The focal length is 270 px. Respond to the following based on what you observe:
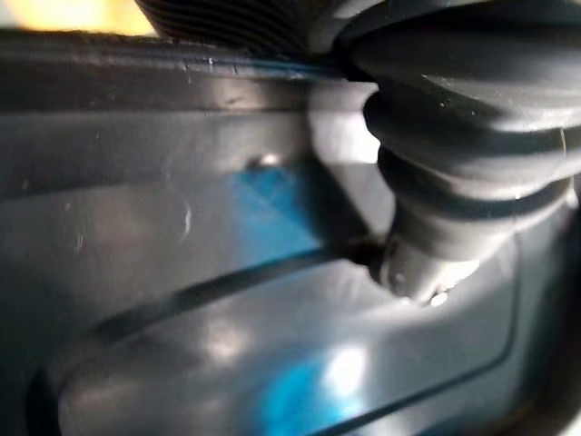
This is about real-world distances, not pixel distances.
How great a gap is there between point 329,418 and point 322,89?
13.7cm

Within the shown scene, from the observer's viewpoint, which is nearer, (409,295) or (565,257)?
(409,295)

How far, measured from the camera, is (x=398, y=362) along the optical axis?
0.434ft

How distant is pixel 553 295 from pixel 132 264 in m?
0.228

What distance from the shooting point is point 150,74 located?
6.6 cm

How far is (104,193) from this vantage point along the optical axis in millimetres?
77

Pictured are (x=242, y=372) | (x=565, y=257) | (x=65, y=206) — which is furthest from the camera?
(x=565, y=257)

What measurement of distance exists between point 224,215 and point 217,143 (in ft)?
0.074

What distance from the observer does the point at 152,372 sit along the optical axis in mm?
91

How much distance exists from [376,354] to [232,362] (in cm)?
6.6

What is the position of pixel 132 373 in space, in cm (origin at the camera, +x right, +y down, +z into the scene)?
(-5.4, 4.8, 8.9)

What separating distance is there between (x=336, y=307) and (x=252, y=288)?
0.119 feet

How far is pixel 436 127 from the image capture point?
5.5cm

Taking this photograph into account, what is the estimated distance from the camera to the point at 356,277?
0.112 m

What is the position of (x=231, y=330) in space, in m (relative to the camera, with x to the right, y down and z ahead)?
(-0.024, 0.038, 0.099)

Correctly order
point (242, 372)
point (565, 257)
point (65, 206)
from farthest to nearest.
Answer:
point (565, 257) > point (242, 372) > point (65, 206)

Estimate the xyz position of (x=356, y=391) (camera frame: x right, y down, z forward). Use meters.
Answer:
(0.027, 0.076, 0.126)

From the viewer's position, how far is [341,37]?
6.3 cm

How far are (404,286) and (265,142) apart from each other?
6.7 cm

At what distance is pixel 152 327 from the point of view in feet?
0.293

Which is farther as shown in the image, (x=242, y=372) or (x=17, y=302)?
(x=242, y=372)

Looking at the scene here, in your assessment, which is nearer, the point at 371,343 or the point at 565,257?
the point at 371,343

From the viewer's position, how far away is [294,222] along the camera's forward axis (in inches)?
3.85
